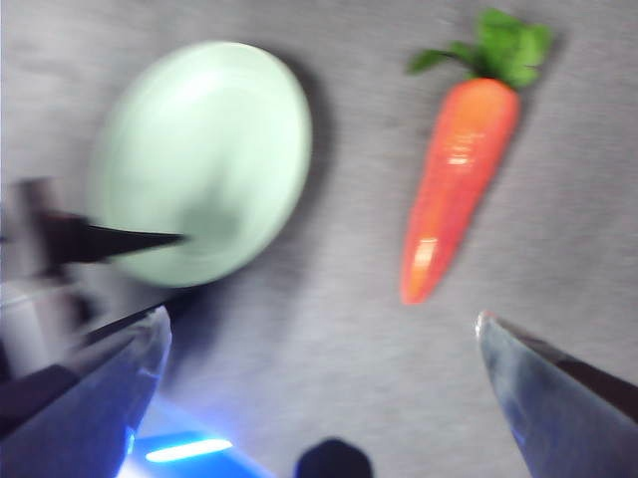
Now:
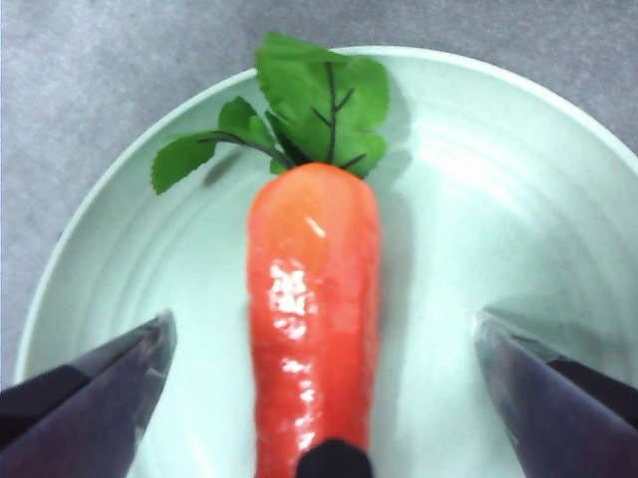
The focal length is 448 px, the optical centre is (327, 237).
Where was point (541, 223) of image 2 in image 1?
[264, 99]
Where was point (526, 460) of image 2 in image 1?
on the gripper
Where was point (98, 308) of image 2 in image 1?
[119, 187]
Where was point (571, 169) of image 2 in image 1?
[262, 75]
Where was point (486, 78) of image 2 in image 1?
[228, 50]
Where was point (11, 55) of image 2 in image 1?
[55, 100]
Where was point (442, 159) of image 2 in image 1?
[230, 86]
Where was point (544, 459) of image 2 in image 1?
on the gripper
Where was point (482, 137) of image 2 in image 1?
[238, 73]
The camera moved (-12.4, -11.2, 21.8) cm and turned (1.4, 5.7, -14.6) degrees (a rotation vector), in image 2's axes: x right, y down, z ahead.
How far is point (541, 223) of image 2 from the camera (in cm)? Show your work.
Same point in image 1: (264, 99)
Lens distortion: small
With the camera's turn undone = (264, 99) rotated by (-1.4, -5.7, 14.6) degrees = (255, 92)
Shift in x = 255 − 541 = -286 px
Pixels from centre = 255 − 327 = -72 px
Depth = (focal length × move right − pixels from centre × move ahead) ÷ shift = (448 × (-12.4) − (-72) × 21.8) ÷ (-286) = (-5555.2 − (-1569.6)) ÷ (-286) = -3985.6 ÷ (-286) = 13.9 cm
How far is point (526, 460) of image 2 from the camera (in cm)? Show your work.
Same point in image 1: it moves with the camera, so can't triangulate
Depth ≈ 10.7 cm
